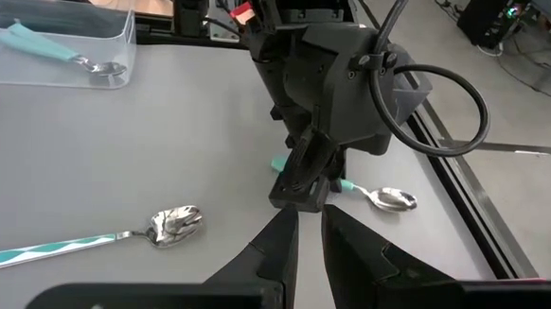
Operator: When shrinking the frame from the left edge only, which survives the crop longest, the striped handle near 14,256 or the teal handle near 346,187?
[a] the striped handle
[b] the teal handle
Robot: [b]
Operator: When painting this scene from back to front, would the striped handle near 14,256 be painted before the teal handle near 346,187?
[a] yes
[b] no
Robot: [b]
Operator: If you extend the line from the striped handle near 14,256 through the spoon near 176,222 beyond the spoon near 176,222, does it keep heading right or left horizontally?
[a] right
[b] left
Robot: [a]
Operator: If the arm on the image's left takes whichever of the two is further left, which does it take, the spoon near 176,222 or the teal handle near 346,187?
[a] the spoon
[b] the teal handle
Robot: [a]
